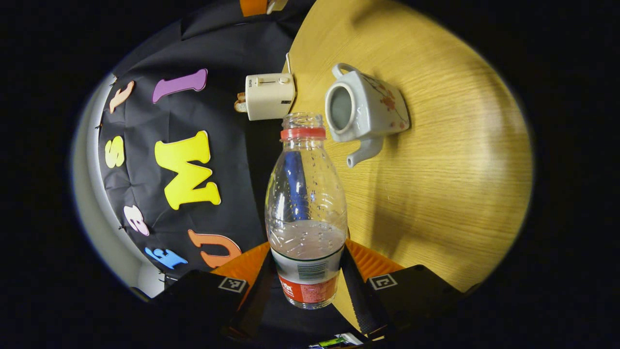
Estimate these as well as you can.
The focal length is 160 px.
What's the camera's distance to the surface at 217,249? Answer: 58.8 cm
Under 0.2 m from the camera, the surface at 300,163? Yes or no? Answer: yes
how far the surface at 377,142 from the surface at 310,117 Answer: 6.9 cm
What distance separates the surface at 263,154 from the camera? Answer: 58.5 cm
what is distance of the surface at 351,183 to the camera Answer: 24.2 cm
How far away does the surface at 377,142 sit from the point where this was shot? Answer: 12.4 cm
